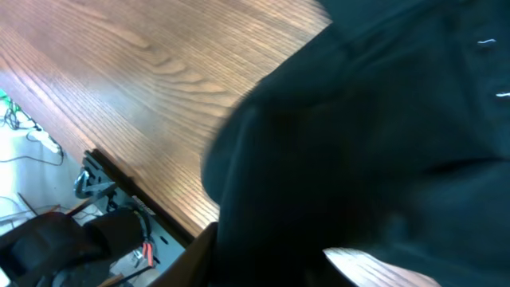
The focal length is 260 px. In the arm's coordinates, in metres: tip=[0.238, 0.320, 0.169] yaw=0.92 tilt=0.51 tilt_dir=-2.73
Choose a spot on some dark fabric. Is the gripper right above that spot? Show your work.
Dark fabric: pixel (356, 163)
Where the gripper would land: (331, 151)
Gap right in the picture ≈ 0.022 m
Gap up in the picture ≈ -0.009 m
Picture right, in the arm's axes = (cos(yaw), sin(yaw)) = (cos(0.92), sin(0.92)) = (0.606, 0.796)
Picture up, in the arm's axes = (-sin(yaw), cos(yaw)) = (-0.796, 0.606)
Move = gap right * picture right + gap up * picture up = 0.022 * (0.606, 0.796) + (-0.009) * (-0.796, 0.606) = (0.020, 0.012) m
Target = tip + move = (0.238, 0.320) + (0.020, 0.012) = (0.258, 0.332) m
Distance to move = sqrt(0.020^2 + 0.012^2) = 0.023 m
Lined up (within 0.02 m)? 0.023 >= 0.02, so no
